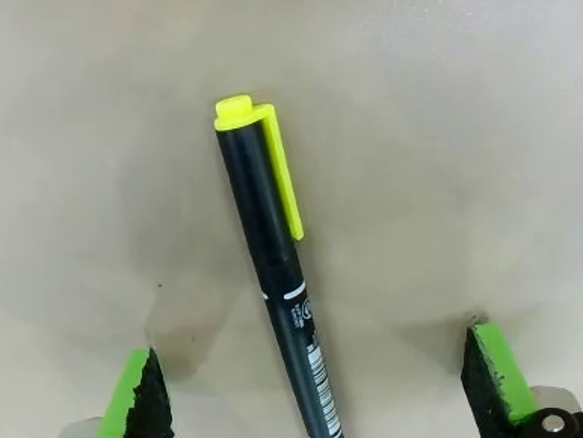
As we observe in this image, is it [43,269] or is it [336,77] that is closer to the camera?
[336,77]

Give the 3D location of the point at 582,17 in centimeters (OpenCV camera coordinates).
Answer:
(7.0, -4.7, 11.2)

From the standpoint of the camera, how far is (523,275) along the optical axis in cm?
14.0

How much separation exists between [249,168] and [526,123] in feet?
0.22

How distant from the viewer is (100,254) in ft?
0.47

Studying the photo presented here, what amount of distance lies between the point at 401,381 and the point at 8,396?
132 mm

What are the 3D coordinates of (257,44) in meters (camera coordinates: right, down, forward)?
(-0.008, -0.039, 0.119)

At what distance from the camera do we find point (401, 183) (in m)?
0.13

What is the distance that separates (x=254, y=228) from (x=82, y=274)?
55 millimetres

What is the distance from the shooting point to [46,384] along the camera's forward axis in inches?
6.41

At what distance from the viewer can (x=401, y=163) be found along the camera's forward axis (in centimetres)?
12.9

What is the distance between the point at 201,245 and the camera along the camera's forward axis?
13.9 cm

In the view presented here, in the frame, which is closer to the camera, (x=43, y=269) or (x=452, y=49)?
(x=452, y=49)

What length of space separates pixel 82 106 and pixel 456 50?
0.09 meters

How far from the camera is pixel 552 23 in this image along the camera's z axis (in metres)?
0.11

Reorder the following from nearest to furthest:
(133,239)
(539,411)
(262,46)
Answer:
(539,411) < (262,46) < (133,239)

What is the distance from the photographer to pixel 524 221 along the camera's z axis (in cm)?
13.4

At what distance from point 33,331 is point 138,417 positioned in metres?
0.06

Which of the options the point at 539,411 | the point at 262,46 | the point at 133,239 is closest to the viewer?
the point at 539,411

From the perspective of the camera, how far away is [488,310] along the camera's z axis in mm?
144

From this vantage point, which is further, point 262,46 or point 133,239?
point 133,239

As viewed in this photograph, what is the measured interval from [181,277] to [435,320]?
0.230 ft

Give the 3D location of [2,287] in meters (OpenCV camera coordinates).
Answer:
(-0.087, 0.022, 0.149)
